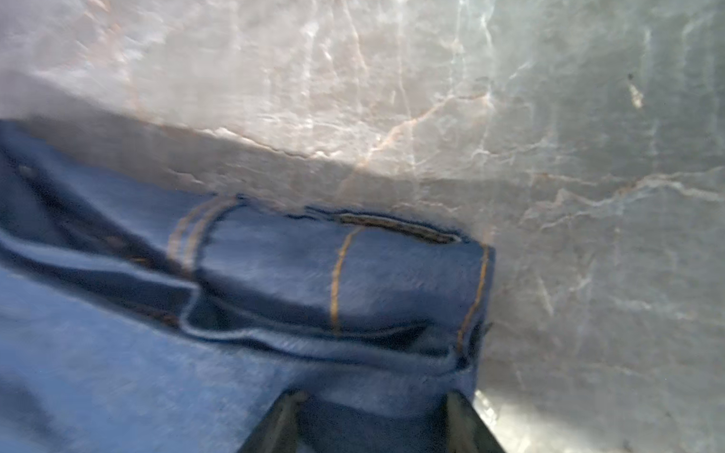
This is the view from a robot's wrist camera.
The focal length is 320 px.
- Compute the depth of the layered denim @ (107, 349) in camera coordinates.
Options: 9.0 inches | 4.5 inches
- 4.5 inches
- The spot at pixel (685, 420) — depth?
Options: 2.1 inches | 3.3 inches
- 3.3 inches
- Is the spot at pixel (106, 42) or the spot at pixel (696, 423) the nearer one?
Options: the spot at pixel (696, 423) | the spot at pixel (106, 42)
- the spot at pixel (696, 423)
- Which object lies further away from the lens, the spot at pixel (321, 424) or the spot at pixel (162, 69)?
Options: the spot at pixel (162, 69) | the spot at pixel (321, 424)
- the spot at pixel (162, 69)
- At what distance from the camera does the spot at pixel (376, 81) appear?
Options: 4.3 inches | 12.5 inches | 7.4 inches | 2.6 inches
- 4.3 inches
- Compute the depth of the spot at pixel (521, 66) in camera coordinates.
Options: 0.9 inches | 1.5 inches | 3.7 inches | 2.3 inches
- 3.7 inches
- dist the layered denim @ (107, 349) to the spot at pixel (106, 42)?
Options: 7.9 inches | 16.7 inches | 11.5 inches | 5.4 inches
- 5.4 inches
